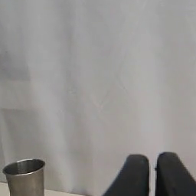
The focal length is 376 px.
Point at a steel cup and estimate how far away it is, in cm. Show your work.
Position in the image: (26, 191)
Endpoints: (10, 192), (43, 192)
Apparent size = 43 - 10 = 33 px
Actual size: about 7.1 cm
Depth = focal length * actual size / apparent size = 376 * 7.1 / 33 = 80.9 cm
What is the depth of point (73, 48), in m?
0.900
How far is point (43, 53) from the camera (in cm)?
93.6
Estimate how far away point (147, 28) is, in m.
0.817
